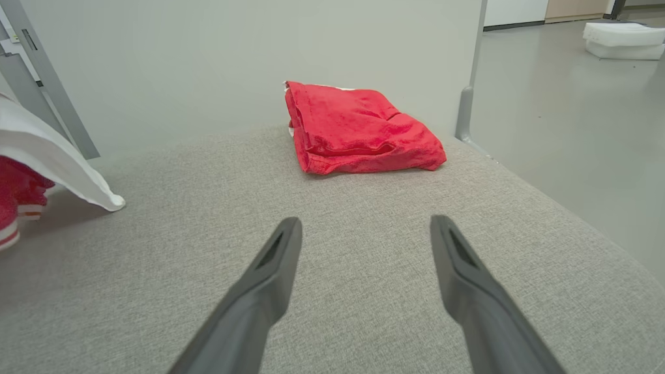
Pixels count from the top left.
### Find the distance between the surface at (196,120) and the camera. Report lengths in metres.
0.74

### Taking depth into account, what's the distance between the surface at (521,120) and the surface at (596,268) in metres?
1.78

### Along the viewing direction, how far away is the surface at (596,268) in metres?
0.22

